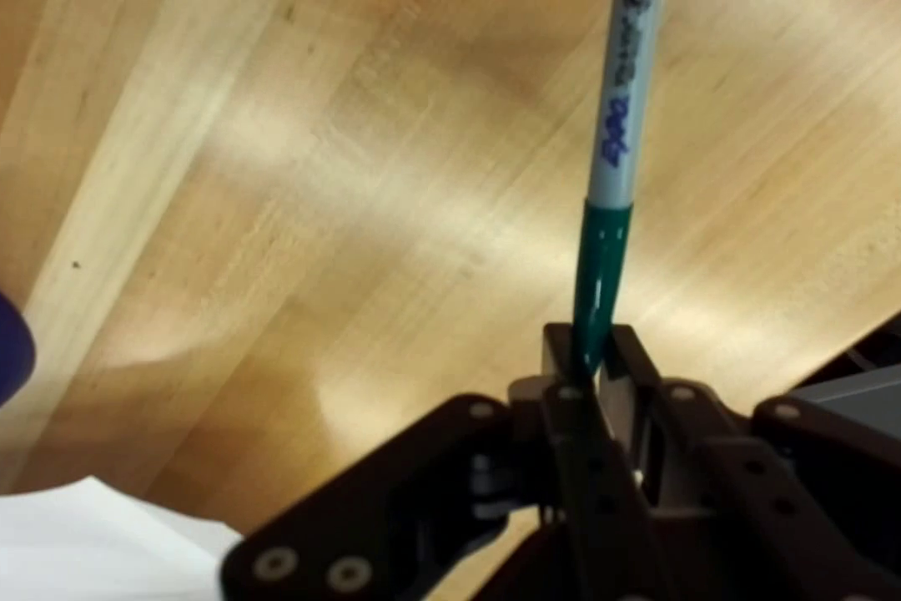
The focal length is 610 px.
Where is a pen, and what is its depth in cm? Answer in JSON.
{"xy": [624, 140], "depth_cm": 13.4}
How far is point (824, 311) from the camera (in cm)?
25.2
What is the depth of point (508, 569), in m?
0.085
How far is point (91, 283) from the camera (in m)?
0.230
